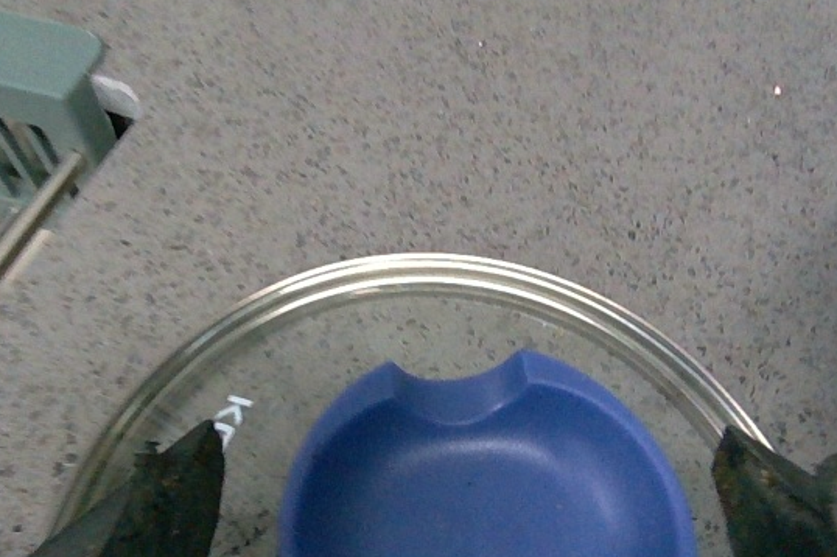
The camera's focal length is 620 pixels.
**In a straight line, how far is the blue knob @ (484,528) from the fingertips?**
Approximately 0.5in.

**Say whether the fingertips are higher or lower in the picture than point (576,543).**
Higher.

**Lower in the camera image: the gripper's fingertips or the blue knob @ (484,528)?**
The blue knob @ (484,528).

